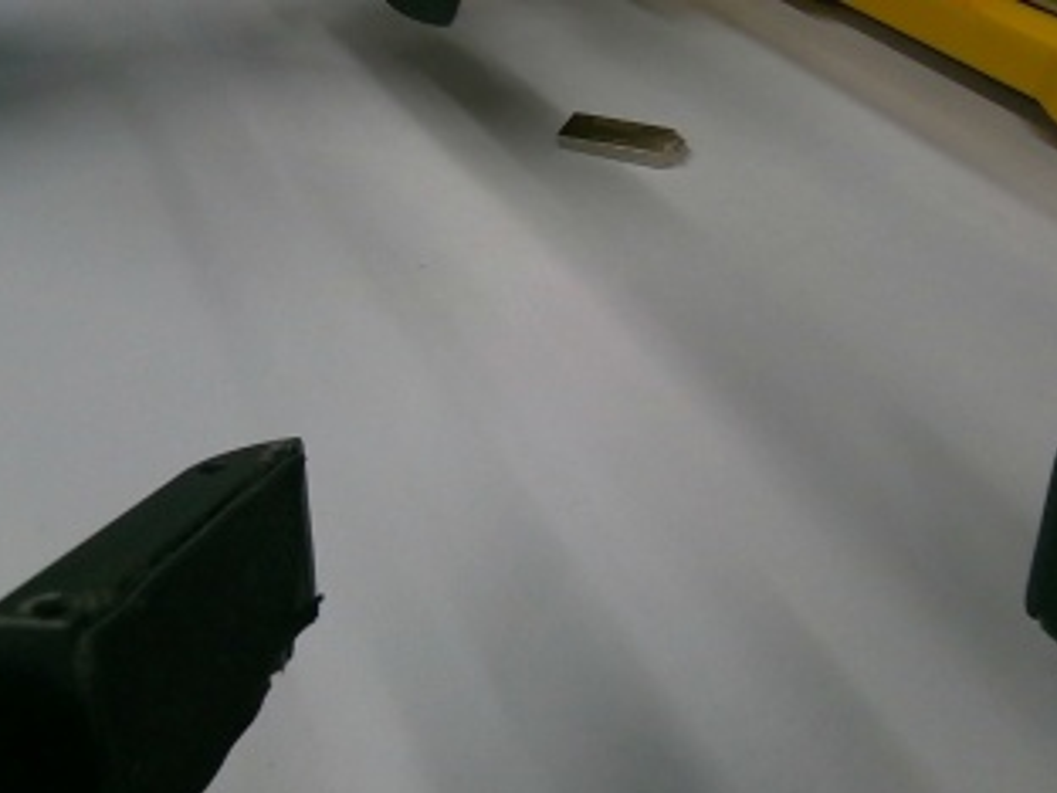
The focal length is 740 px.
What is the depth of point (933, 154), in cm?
20.4
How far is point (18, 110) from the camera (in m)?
0.266
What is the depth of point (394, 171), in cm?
22.4
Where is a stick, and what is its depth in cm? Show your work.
Position in the image: (618, 140)
Endpoints: (562, 131), (689, 152)
Size in the image = √((689 − 562)² + (152 − 131)²) = 129 px
Physical size ≈ 3.9 cm
Distance = focal length × physical size / size in the image = 740 × 3.9 / 129 = 22.4 cm
